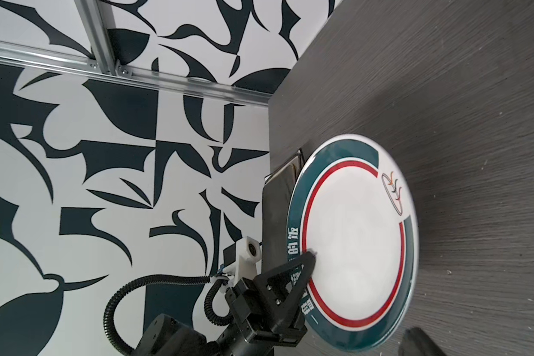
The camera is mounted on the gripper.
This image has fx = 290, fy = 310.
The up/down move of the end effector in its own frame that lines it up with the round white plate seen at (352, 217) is 9 centimeters down.
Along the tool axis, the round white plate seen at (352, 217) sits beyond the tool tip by 20 centimeters.
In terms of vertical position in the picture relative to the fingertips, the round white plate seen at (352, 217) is further up.
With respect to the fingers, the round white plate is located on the right.
